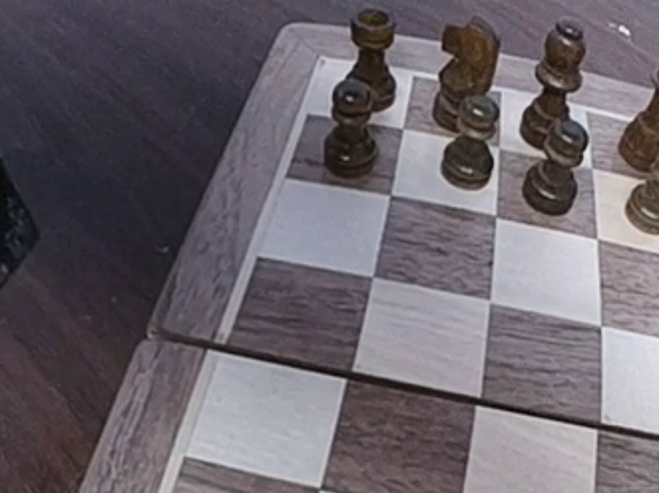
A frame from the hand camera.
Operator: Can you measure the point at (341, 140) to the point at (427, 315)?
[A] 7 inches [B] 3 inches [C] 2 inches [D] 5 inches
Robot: C
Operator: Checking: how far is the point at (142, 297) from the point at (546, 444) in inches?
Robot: 5 inches
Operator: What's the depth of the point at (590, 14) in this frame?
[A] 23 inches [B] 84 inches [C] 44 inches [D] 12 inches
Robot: D
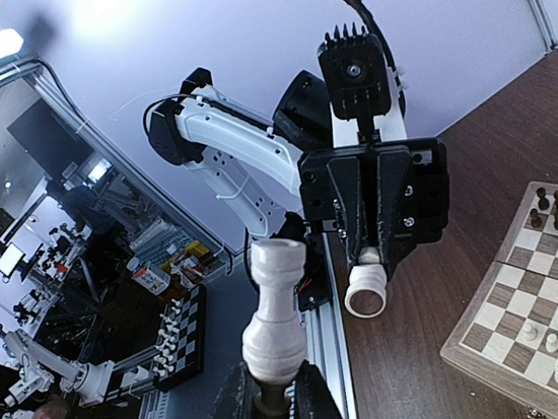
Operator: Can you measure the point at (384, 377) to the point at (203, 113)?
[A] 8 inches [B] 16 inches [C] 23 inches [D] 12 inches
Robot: B
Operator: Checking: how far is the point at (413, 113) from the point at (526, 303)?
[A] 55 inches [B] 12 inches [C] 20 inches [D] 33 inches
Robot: C
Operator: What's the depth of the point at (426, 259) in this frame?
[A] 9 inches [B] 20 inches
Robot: B
